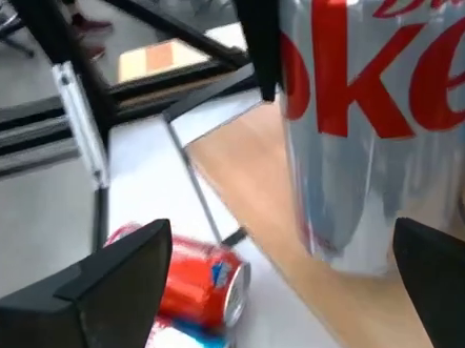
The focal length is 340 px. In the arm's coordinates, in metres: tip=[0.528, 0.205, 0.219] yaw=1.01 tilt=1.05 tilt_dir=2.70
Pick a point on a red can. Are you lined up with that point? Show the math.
Red can: at (198, 286)
Going straight down, the gripper lands at: (303, 305)
Error right in the image ≈ -0.084 m
Error up in the image ≈ 0.045 m
Image right, in the arm's axes = (cos(yaw), sin(yaw)) = (cos(1.01), sin(1.01)) = (0.532, 0.847)
Image up, in the arm's axes = (-sin(yaw), cos(yaw)) = (-0.847, 0.532)
Move = error right · image right + error up · image up = -0.084 · (0.532, 0.847) + 0.045 · (-0.847, 0.532) = (-0.083, -0.047) m
Goal = tip + move = (0.528, 0.205) + (-0.083, -0.047) = (0.445, 0.158) m
Distance to move = √((-0.083)² + (-0.047)²) = 0.095 m
Lined up (within 0.02 m)? 0.095 ≥ 0.02, so no
